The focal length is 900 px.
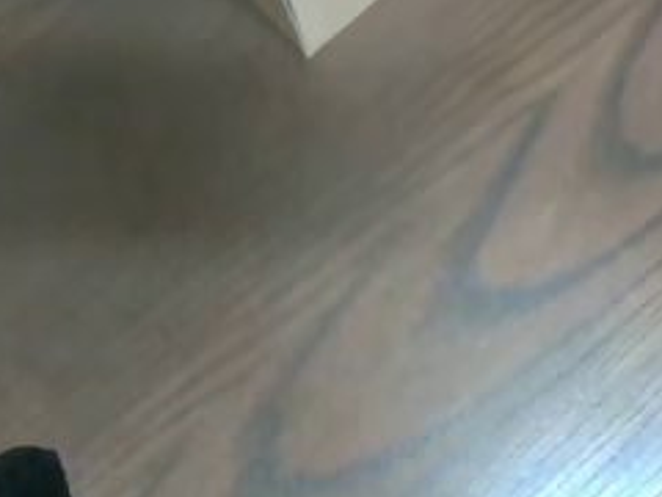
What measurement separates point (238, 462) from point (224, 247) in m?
0.090

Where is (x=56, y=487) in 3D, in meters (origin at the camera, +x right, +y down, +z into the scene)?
(-0.029, 0.025, 0.103)

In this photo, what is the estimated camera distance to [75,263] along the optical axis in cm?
40.6

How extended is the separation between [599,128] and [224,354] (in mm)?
191

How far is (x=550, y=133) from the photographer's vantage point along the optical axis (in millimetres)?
392

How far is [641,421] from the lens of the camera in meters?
0.369

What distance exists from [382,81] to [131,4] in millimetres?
121

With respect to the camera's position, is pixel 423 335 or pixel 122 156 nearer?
pixel 423 335

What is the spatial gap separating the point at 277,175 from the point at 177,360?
0.290 ft

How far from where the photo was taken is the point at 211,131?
1.340 feet

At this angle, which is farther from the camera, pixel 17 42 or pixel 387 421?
pixel 17 42

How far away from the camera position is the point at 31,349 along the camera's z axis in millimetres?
402

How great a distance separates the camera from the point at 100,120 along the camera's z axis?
1.359 ft

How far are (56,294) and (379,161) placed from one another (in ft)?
0.485

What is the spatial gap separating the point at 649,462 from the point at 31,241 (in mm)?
279

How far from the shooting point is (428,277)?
1.273 feet

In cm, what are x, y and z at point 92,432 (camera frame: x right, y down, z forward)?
(-9.6, 7.4, 39.4)

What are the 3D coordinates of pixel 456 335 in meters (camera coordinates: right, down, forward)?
(0.054, 0.037, 0.383)

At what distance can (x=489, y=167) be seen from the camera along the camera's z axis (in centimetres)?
39.2

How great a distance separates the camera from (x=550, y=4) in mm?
400
